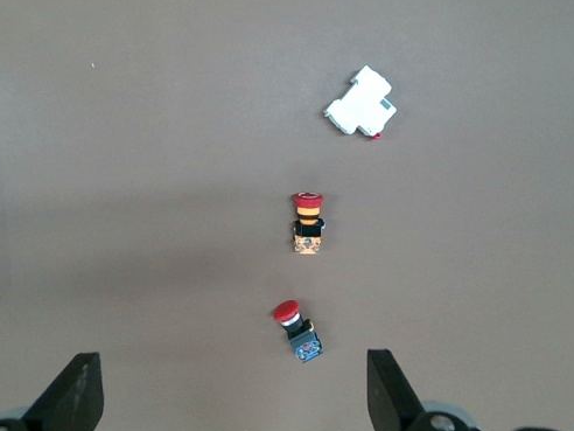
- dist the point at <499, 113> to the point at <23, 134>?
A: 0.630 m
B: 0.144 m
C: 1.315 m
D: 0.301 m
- A
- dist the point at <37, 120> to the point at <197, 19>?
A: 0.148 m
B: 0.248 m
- B
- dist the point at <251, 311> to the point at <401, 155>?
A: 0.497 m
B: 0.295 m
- B
